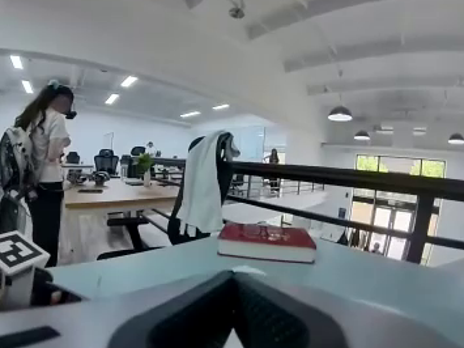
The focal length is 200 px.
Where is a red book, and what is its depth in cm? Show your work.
Position in the image: (267, 243)
Edge pixels: (218, 238), (315, 246)
Apparent size = sqrt((315 - 218)**2 + (246 - 238)**2) = 97 px
Real size ~ 26.8 cm
Distance = focal length * real size / apparent size = 200 * 26.8 / 97 = 55.3 cm
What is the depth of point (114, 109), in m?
5.444
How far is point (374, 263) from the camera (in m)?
0.495
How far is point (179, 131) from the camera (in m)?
6.177
